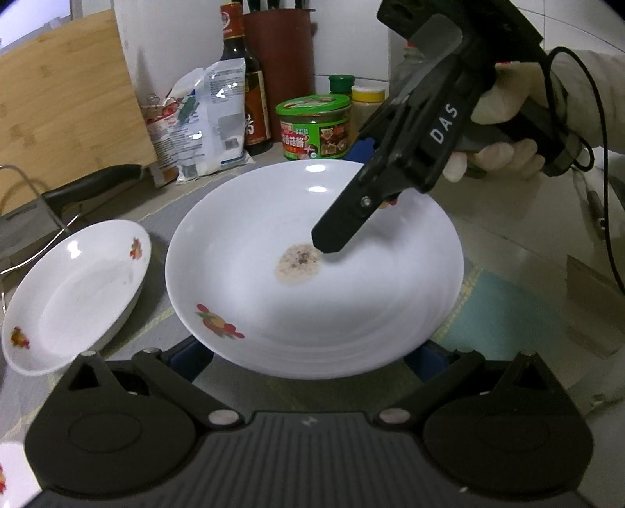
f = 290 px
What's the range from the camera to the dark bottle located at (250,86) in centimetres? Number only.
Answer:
34.5
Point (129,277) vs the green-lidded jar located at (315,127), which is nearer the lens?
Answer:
point (129,277)
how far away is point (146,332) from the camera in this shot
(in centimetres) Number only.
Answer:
18.6
